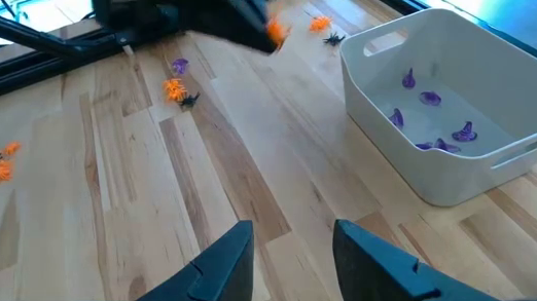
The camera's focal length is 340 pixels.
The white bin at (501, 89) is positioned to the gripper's right.
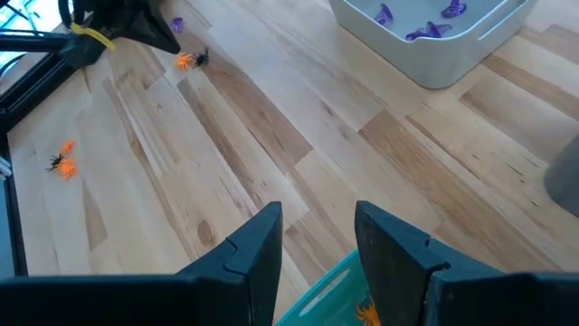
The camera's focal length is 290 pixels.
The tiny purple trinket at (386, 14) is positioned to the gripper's right.
